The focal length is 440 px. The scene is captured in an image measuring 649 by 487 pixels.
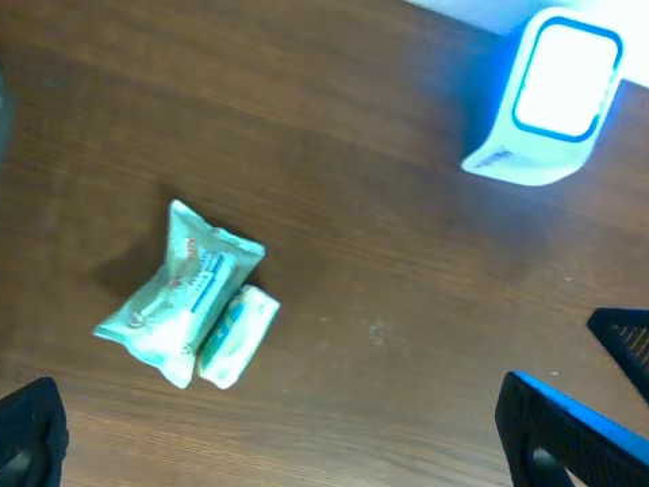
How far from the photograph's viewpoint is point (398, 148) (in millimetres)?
410

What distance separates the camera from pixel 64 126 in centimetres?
34.4

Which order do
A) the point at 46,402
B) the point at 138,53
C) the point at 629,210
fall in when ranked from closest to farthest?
the point at 46,402, the point at 138,53, the point at 629,210

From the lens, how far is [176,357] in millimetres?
316

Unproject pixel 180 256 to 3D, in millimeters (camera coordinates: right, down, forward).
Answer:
(-111, 10, 328)

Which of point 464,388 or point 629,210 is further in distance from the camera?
point 629,210

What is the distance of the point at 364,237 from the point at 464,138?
137 mm

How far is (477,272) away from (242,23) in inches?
12.24

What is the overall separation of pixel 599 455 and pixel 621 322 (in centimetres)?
25.6

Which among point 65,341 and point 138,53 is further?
point 138,53

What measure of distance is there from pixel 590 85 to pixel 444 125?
11.5 centimetres

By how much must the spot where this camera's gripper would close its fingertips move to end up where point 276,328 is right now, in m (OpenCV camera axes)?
(-0.032, 0.038, 0.278)

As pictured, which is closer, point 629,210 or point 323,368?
point 323,368

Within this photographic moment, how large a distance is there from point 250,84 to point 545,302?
13.39 inches

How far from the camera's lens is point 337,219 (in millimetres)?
392

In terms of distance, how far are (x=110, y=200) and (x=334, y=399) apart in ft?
0.83

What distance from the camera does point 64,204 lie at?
339 millimetres

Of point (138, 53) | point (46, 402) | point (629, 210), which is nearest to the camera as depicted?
point (46, 402)

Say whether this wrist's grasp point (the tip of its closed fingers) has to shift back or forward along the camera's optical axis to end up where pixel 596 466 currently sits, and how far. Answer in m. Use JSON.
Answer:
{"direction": "back", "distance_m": 0.024}

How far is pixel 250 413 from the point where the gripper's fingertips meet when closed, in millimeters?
295

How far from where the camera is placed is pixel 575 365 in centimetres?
43.7

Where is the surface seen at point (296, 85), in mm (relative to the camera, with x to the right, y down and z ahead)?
(-26, -141, 392)

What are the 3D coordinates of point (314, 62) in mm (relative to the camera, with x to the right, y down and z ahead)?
(-10, -164, 398)

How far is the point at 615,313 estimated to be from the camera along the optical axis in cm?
29.2

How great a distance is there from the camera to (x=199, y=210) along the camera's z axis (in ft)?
1.20

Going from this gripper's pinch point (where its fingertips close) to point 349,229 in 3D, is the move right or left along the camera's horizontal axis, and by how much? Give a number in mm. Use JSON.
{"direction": "right", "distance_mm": 31}

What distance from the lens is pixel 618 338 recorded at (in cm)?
28.1
